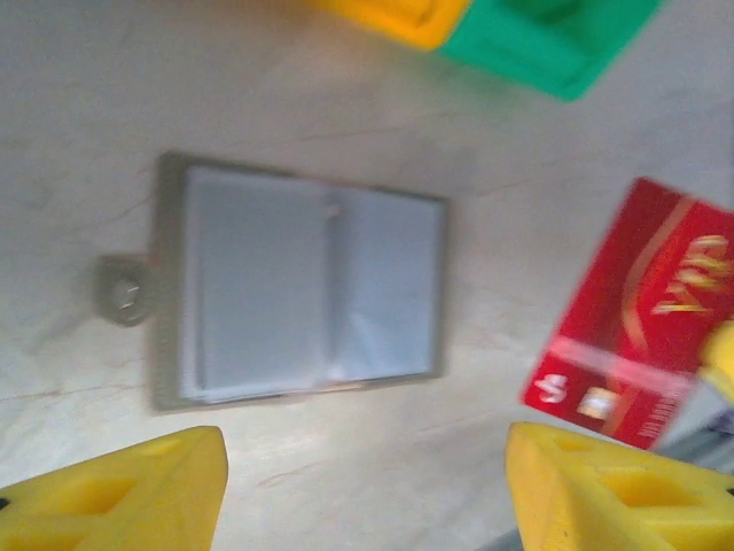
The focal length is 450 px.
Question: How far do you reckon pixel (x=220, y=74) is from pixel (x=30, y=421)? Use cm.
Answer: 15.4 cm

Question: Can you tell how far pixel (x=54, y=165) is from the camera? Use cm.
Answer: 16.0 cm

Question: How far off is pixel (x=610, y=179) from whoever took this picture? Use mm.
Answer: 370 mm

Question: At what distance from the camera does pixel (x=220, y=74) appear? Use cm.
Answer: 19.1 cm

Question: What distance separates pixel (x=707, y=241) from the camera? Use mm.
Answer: 143 mm

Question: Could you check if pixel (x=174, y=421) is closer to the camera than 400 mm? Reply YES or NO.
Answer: YES

